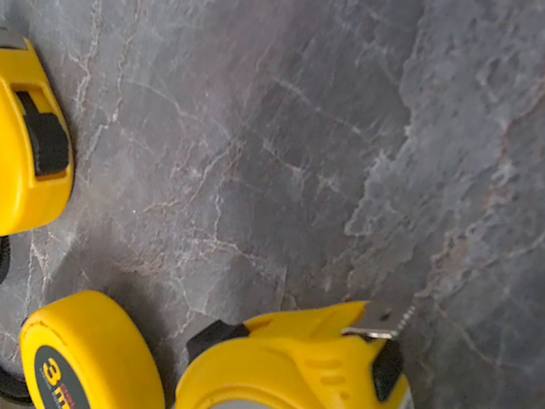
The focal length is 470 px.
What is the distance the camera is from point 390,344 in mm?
92

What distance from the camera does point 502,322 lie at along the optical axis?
0.098m

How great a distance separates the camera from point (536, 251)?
92mm

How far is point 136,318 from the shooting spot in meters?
0.161

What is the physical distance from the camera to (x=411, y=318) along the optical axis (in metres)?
0.108

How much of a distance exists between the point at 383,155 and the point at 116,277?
10.4 cm

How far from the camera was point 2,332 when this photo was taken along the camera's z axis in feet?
0.718

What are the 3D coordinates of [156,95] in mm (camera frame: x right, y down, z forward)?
(-34, -29, 138)

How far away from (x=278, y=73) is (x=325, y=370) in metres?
0.066

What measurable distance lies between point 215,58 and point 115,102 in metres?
0.041

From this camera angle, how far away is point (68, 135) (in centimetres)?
15.9

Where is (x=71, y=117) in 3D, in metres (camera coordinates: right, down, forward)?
(-0.070, -0.028, 0.161)

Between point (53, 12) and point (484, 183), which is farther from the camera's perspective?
point (53, 12)

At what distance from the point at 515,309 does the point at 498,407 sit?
0.022m

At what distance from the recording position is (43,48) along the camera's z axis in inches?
6.42

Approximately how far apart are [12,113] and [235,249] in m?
0.082

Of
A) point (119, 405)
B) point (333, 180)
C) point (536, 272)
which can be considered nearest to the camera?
point (536, 272)

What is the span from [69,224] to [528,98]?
151 millimetres

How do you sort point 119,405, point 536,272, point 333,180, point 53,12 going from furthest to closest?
point 53,12 → point 119,405 → point 333,180 → point 536,272

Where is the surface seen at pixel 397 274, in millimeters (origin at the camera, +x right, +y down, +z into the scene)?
(29, 15, 108)

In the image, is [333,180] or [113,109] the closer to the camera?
[333,180]

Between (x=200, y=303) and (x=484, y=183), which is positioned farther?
(x=200, y=303)

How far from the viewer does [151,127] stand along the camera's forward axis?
14.2 centimetres
